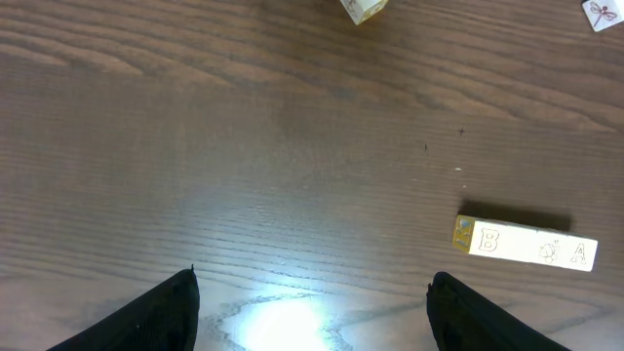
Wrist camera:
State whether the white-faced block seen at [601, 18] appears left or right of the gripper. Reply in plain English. Going by the photo, right.
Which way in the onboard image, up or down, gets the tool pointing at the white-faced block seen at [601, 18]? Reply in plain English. Needs to go up.
